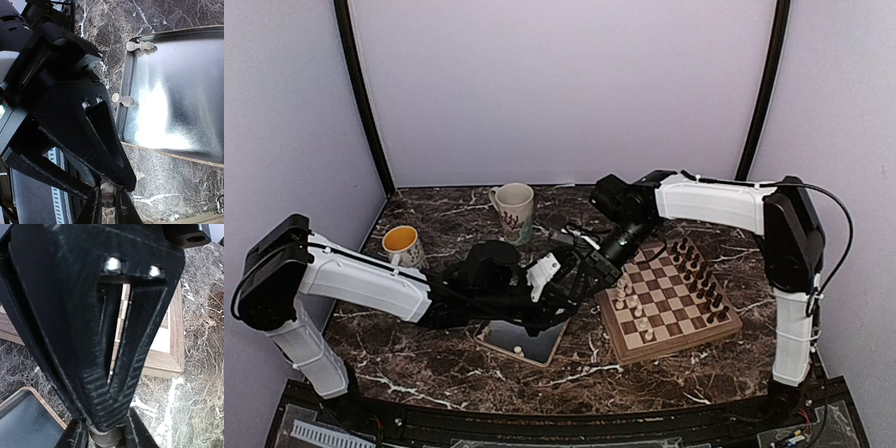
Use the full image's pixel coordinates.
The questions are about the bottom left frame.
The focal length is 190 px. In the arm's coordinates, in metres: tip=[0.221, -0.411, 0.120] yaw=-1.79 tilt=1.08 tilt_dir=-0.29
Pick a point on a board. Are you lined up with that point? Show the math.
Board: at (173, 347)
Going straight down, the gripper lands at: (105, 416)
Gap right in the picture ≈ 0.093 m
Gap up in the picture ≈ 0.086 m
Picture right, in the arm's axes = (cos(yaw), sin(yaw)) = (cos(-1.79), sin(-1.79)) = (-0.217, -0.976)
Picture up, in the arm's axes = (-sin(yaw), cos(yaw)) = (0.976, -0.217)
Move = gap right × picture right + gap up × picture up = 0.093 × (-0.217, -0.976) + 0.086 × (0.976, -0.217) = (0.064, -0.109) m
Target = tip + move = (0.221, -0.411) + (0.064, -0.109) = (0.285, -0.520) m
Distance to move = √(0.064² + (-0.109)²) = 0.126 m
Lined up (within 0.02 m)? 0.126 ≥ 0.02, so no
